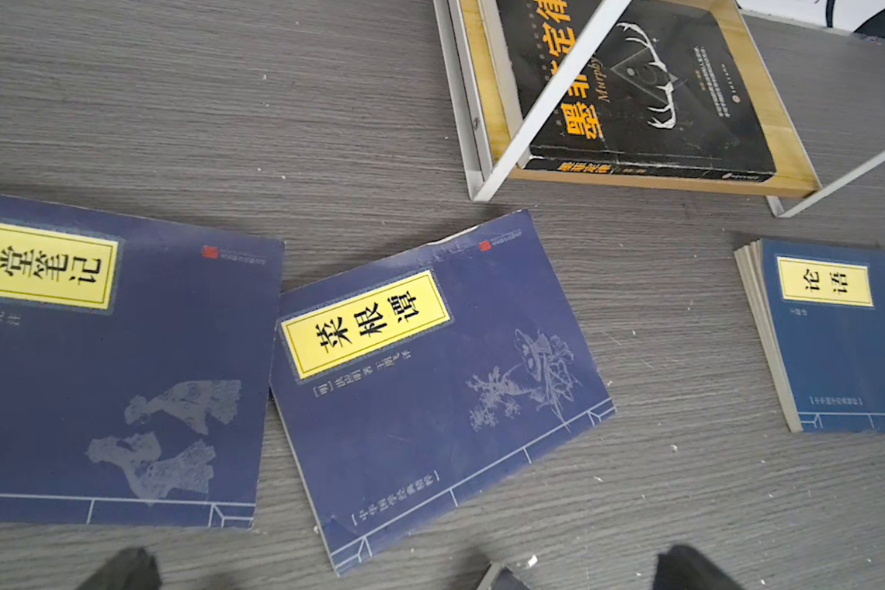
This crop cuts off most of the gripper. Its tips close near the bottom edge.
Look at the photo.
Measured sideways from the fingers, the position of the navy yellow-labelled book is 16.7 centimeters left.
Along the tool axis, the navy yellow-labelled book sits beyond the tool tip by 13.2 centimeters.
